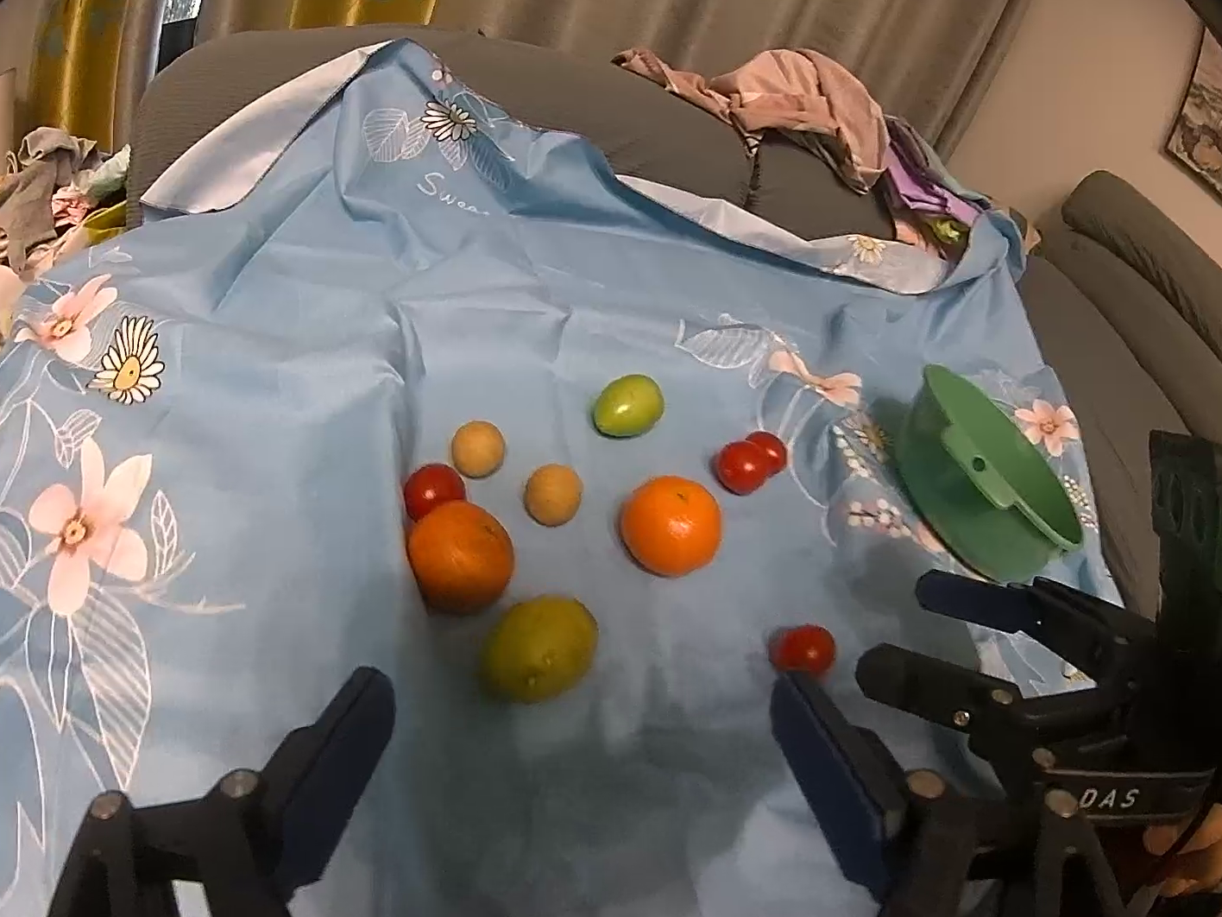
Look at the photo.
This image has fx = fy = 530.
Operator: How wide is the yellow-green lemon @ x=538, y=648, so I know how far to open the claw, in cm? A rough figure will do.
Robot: That'd be about 4cm.
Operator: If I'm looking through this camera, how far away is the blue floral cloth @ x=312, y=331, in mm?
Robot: Estimated at 242mm.
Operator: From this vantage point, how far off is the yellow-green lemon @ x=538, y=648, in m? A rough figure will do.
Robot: I'd say 0.17m.
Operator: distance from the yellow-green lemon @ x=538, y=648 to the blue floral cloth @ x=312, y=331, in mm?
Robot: roughly 209mm
